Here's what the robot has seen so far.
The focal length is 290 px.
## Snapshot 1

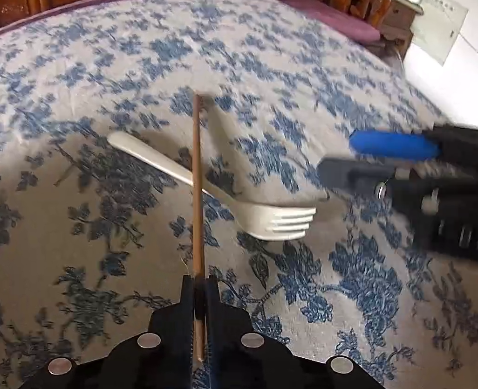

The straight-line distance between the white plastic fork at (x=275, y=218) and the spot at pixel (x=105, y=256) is 10.0 centimetres.
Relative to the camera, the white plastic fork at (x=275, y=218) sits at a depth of 16.9 centimetres.
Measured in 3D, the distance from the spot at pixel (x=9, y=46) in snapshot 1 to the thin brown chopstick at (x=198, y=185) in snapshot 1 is 41.9 centimetres.
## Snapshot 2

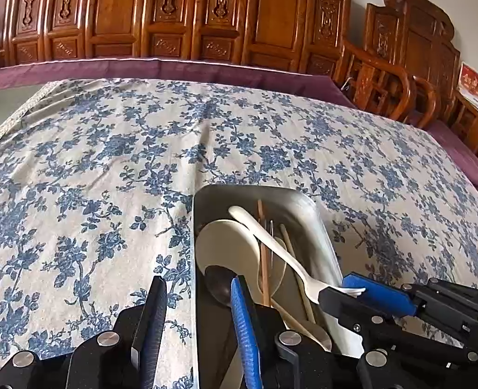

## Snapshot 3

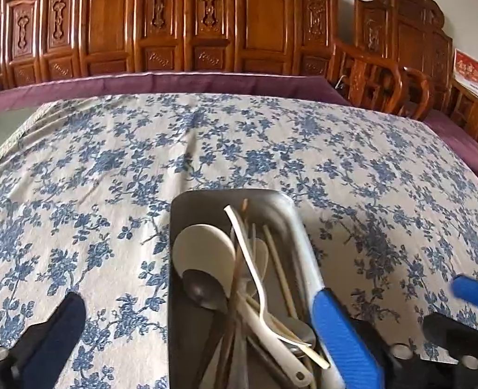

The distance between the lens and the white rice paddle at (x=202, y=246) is 25.1 centimetres.
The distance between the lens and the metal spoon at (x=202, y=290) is 23.8 centimetres.
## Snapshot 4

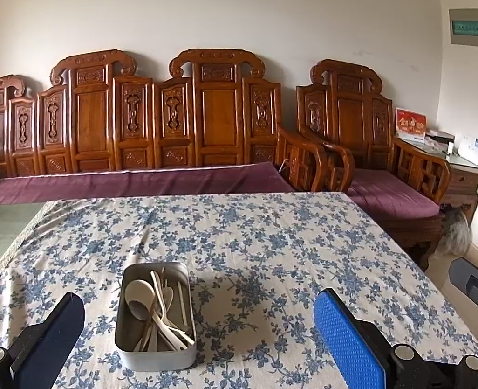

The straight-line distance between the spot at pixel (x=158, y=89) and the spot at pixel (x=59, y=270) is 117.8 centimetres.
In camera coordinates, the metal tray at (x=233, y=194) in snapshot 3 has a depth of 29.3 centimetres.
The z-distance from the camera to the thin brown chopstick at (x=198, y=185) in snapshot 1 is 16.8 centimetres.
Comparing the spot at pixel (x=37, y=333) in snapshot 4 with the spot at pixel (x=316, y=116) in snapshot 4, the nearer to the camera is the spot at pixel (x=37, y=333) in snapshot 4.
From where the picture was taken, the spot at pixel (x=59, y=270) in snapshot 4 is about 53.9 centimetres away.
